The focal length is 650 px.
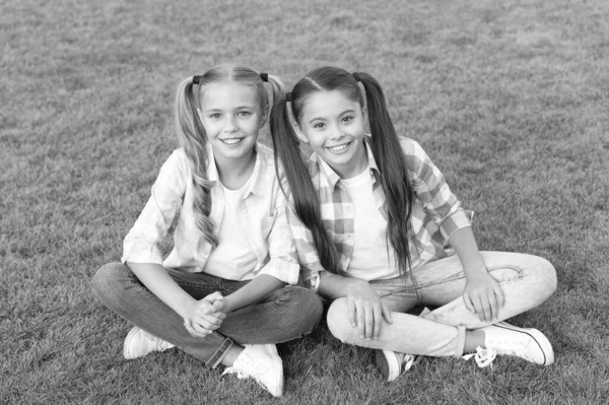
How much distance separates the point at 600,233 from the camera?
333 centimetres

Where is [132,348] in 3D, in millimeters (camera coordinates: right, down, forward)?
(-692, 588, 2600)

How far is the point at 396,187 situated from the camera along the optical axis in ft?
8.28

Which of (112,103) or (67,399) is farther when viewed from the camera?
(112,103)

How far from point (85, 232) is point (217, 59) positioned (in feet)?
11.4

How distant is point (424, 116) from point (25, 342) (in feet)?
11.0

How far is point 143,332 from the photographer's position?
2648 mm

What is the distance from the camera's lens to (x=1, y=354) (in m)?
2.60

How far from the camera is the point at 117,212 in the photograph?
377cm

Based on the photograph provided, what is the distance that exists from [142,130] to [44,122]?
0.82 meters

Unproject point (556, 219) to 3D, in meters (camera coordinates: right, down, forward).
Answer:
(1.36, 0.09, 3.49)

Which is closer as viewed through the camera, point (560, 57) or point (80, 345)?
point (80, 345)

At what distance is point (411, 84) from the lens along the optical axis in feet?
18.4

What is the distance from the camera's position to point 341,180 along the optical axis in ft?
8.48

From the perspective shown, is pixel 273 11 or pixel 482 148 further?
pixel 273 11

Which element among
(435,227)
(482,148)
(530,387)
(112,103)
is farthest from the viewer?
(112,103)

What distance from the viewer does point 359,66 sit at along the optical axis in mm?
6219

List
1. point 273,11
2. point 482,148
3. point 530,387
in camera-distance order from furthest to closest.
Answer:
point 273,11 > point 482,148 > point 530,387

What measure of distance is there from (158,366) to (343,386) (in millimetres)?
732

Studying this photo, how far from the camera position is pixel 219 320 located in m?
2.32

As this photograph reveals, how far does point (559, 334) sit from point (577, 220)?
3.42 feet

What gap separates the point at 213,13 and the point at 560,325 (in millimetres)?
6367

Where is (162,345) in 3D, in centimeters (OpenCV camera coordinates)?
(-58, 59, 265)
